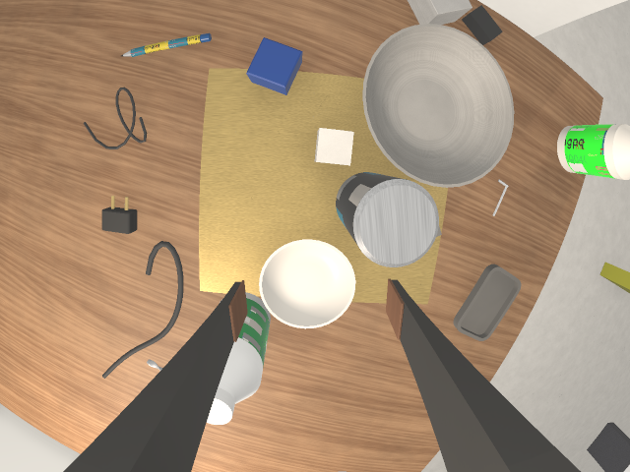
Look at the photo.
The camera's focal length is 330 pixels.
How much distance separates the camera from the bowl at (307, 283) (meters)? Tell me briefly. 0.360 meters.
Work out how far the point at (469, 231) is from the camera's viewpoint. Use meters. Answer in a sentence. Its depth is about 0.361 meters.
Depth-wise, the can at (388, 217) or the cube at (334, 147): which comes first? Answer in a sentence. The nearer one is the can.
